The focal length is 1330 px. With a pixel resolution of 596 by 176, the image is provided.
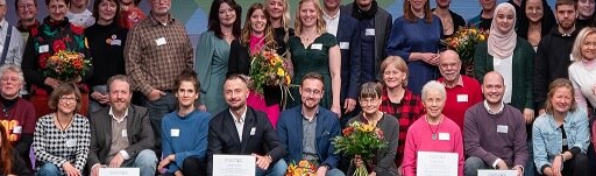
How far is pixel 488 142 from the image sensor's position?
839cm

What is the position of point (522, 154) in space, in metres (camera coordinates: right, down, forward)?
(1.41, 0.42, 8.36)

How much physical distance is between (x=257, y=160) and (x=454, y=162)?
120 centimetres

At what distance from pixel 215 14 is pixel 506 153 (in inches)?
84.2

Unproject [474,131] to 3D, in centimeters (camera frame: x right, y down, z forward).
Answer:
(111, 27, 838)

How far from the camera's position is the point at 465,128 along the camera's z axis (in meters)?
8.42

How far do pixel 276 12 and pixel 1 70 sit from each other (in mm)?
1833

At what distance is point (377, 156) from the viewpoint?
27.1 feet

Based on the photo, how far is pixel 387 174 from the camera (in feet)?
26.8

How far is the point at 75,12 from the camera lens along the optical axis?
955 cm

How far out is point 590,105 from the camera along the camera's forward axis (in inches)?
345

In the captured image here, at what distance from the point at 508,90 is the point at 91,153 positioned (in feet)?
9.22

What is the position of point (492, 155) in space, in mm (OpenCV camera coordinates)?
(1217, 421, 8292)

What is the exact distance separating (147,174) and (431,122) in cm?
180

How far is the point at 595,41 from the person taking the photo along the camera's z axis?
8593 mm

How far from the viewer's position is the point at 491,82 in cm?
834

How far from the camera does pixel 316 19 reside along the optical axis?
8.76m

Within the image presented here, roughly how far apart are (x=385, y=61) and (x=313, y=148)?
73 cm
